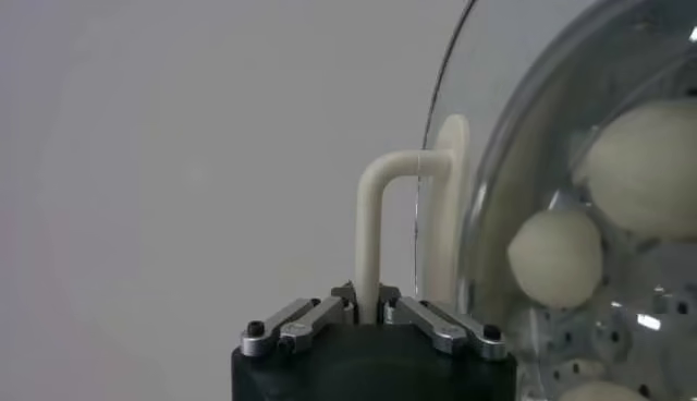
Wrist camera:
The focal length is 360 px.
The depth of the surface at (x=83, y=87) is 52.5 cm.
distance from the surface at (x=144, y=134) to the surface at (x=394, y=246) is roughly 42.8 cm
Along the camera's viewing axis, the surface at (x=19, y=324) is 58.6 cm out.
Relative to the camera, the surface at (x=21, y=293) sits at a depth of 57.7 cm.
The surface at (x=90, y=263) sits 57.9 cm from the camera.
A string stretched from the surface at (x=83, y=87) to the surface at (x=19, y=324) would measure 40.4 cm.
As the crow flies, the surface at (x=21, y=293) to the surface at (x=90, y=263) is 12.2 cm.
